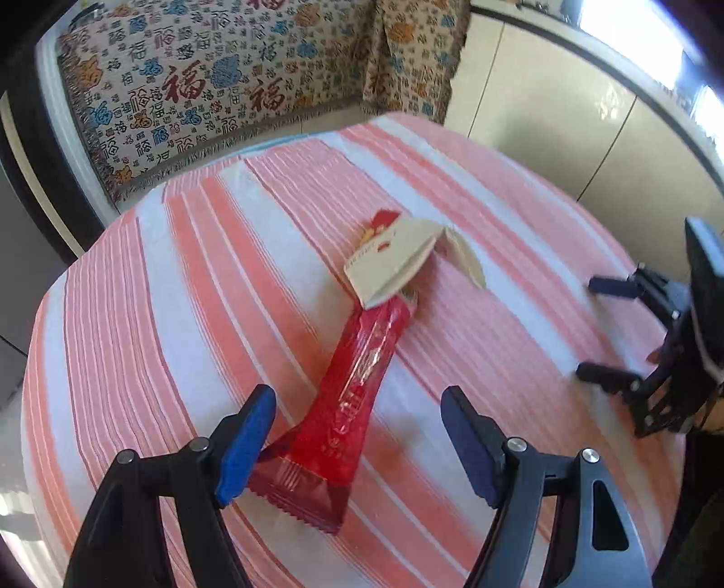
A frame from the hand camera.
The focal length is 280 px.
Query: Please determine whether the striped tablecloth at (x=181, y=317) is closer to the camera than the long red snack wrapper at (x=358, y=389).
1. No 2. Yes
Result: 1.
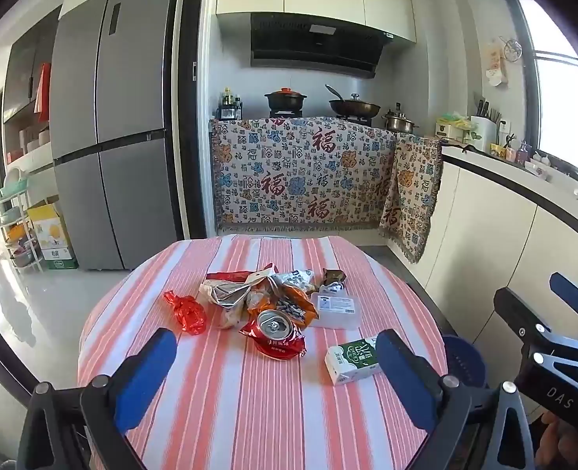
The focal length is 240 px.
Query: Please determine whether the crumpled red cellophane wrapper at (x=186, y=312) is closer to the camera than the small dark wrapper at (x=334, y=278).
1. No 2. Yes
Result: 2.
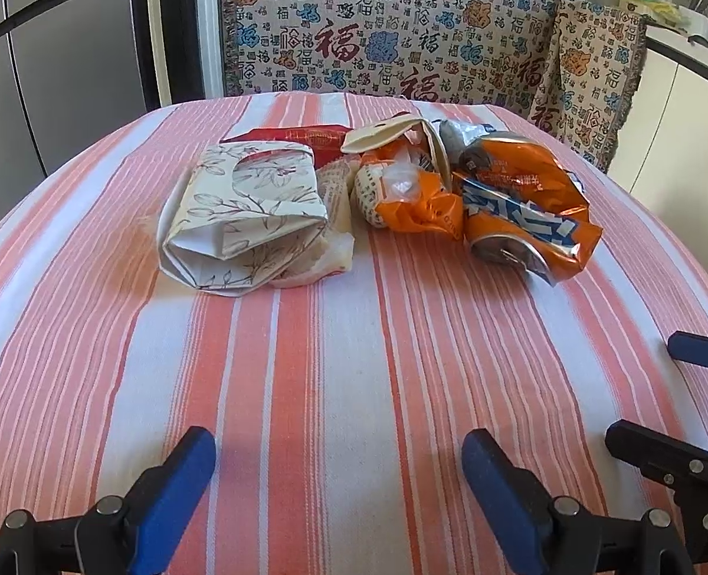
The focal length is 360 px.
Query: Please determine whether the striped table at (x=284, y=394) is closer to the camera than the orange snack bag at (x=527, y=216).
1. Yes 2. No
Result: 1.
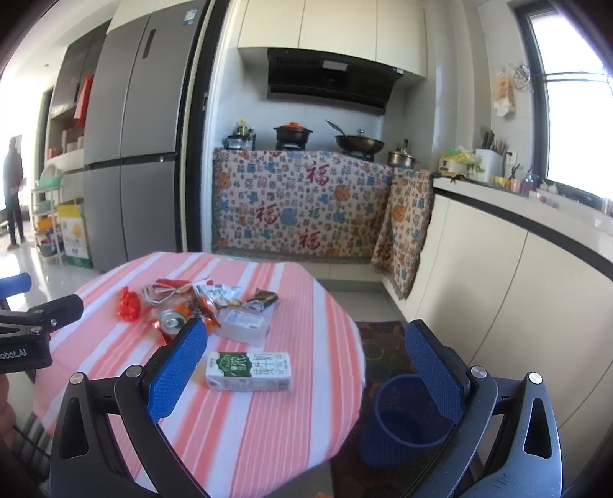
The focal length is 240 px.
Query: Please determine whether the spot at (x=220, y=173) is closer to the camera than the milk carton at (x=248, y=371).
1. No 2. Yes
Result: 1.
